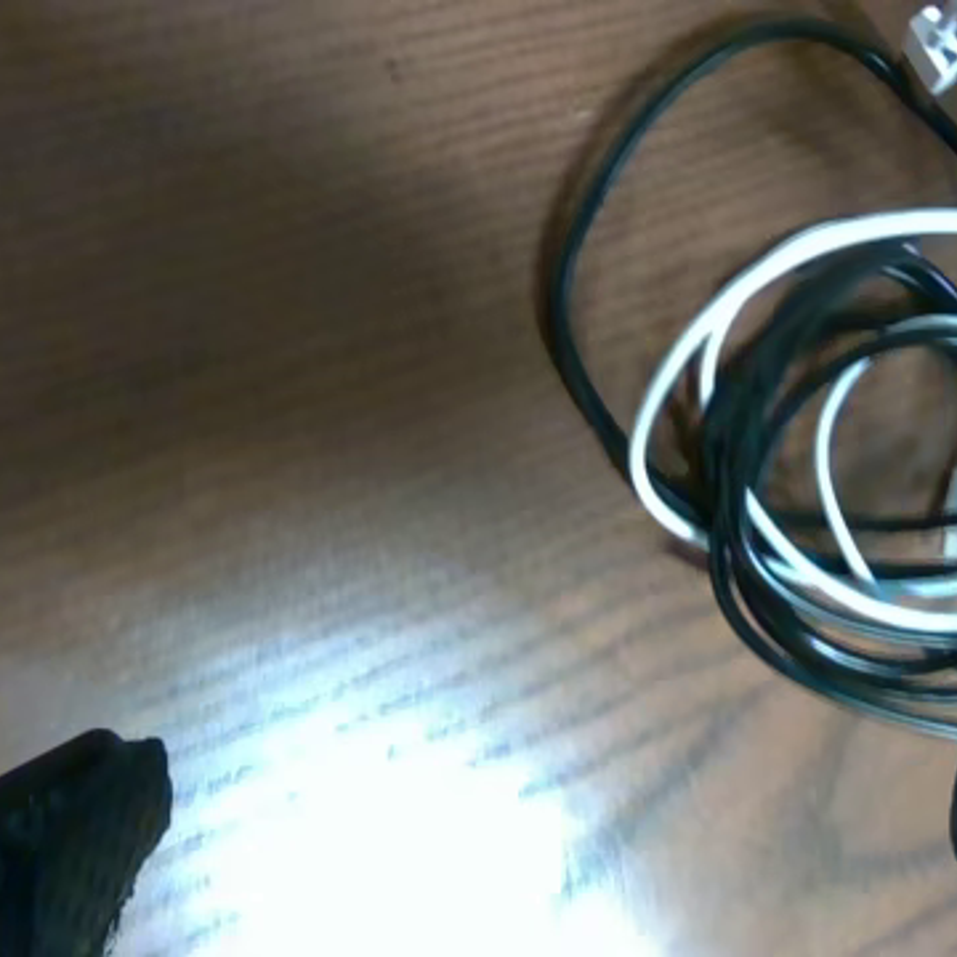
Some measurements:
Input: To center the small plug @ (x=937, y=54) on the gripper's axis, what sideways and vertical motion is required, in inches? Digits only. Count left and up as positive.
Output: [-3.5, 2.9]
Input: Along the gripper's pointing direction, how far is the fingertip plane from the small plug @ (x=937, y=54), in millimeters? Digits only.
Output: 156
